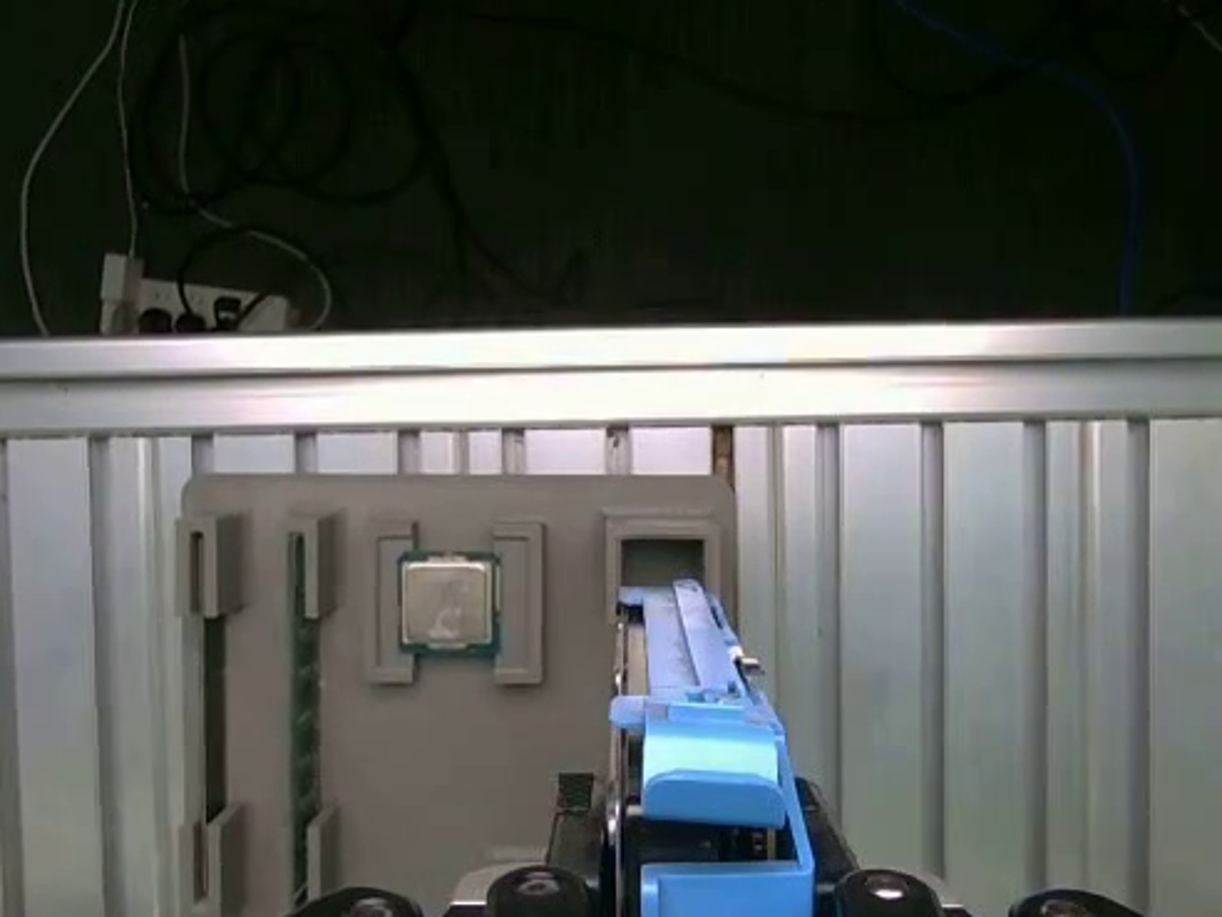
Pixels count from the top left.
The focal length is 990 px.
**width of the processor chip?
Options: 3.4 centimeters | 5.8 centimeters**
3.4 centimeters

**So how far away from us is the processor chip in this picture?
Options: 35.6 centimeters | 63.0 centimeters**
35.6 centimeters

